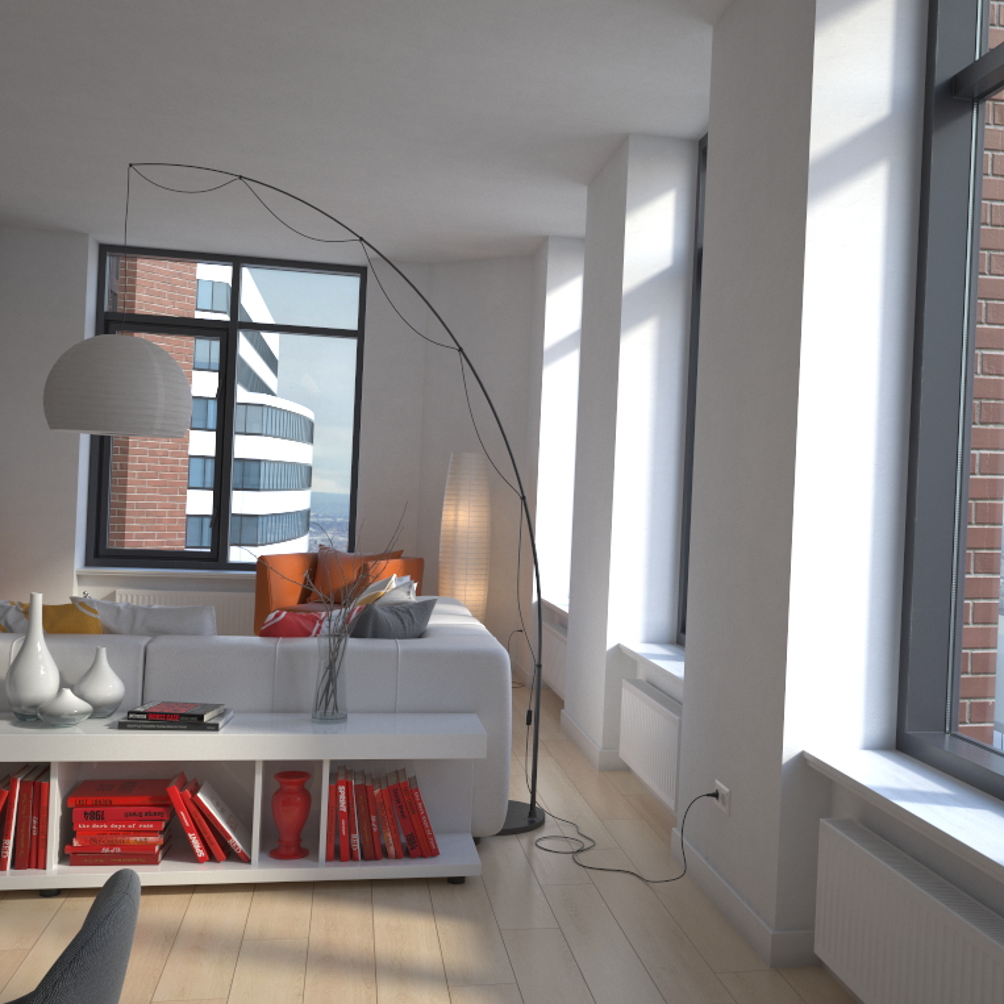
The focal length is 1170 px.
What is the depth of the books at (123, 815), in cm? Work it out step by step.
Opposite edges: (72, 817), (173, 811)
True size ~ 32.2 cm
Size in the image = sqrt((173 - 72)**2 + (817 - 811)**2) = 101 px
Distance from the camera = focal length * true size / size in the image = 1170 * 32.2 / 101 = 373.0 cm
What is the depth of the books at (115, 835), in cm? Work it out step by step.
Opposite edges: (72, 840), (169, 833)
True size ~ 30.5 cm
Size in the image = sqrt((169 - 72)**2 + (840 - 833)**2) = 97 px
Distance from the camera = focal length * true size / size in the image = 1170 * 30.5 / 97 = 367.9 cm
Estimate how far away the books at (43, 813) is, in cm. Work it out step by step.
Opposite edges: (47, 770), (37, 868)
True size ~ 30.7 cm
Size in the image = sqrt((47 - 37)**2 + (868 - 770)**2) = 99 px
Distance from the camera = focal length * true size / size in the image = 1170 * 30.7 / 99 = 362.8 cm
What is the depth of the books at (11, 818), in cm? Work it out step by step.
Opposite edges: (25, 766), (0, 870)
True size ~ 33.0 cm
Size in the image = sqrt((25 - 0)**2 + (870 - 766)**2) = 107 px
Distance from the camera = focal length * true size / size in the image = 1170 * 33.0 / 107 = 360.8 cm
